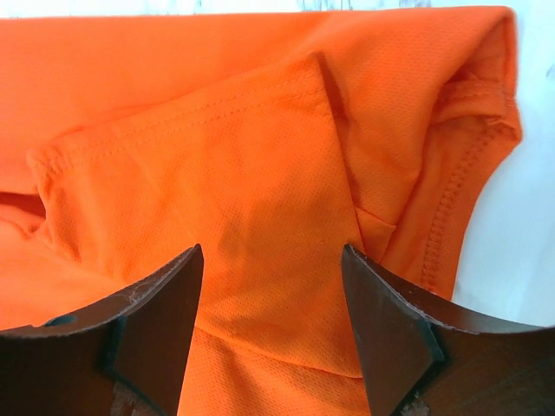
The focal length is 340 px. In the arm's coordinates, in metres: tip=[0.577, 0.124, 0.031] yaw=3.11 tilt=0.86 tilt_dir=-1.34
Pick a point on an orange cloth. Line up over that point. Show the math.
Orange cloth: at (272, 140)
Going straight down, the gripper lands at: (271, 255)
Gap right in the image ≈ 0.001 m
Gap up in the image ≈ 0.049 m
Image right, in the arm's axes = (cos(yaw), sin(yaw)) = (cos(3.11), sin(3.11)) = (-1.000, 0.032)
Image up, in the arm's axes = (-sin(yaw), cos(yaw)) = (-0.032, -1.000)
Move = gap right × image right + gap up × image up = 0.001 × (-1.000, 0.032) + 0.049 × (-0.032, -1.000) = (-0.003, -0.049) m
Goal = tip + move = (0.577, 0.124) + (-0.003, -0.049) = (0.574, 0.075) m
Length of the move = √((-0.003)² + (-0.049)²) = 0.049 m
Lined up before moving (within 0.02 m)? 0.049 ≥ 0.02, so no
